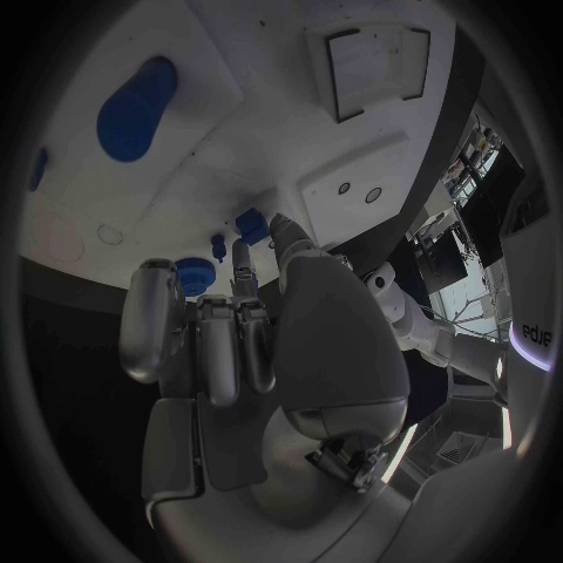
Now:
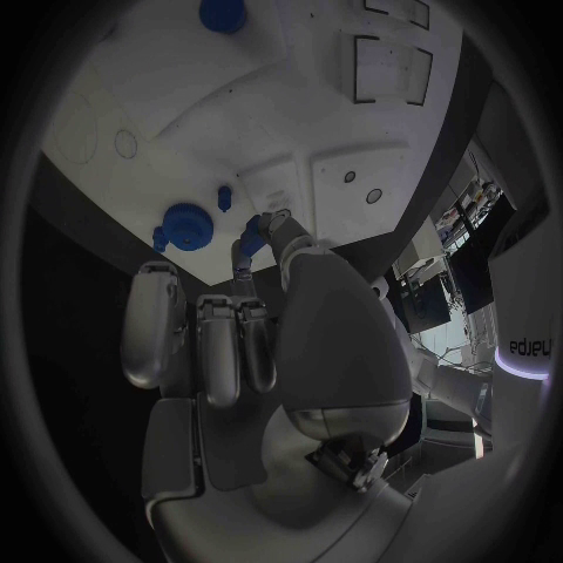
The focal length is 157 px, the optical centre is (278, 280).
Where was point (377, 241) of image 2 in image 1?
[382, 226]
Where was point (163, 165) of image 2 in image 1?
[152, 238]
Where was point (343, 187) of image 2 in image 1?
[338, 198]
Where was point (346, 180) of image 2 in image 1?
[340, 191]
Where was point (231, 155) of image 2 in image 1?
[215, 209]
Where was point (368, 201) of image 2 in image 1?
[368, 201]
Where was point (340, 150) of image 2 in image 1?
[330, 166]
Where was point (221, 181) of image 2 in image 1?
[211, 232]
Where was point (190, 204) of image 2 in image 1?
[189, 258]
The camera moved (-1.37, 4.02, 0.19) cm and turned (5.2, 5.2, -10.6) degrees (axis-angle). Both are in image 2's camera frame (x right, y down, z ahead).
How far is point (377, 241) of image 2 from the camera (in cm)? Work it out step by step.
Same point in image 1: (382, 226)
Lens distortion: too large to triangulate
Depth ~ 27.5 cm
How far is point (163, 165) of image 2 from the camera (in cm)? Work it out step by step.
Same point in image 1: (152, 238)
Lens distortion: too large to triangulate
Depth ~ 10.3 cm
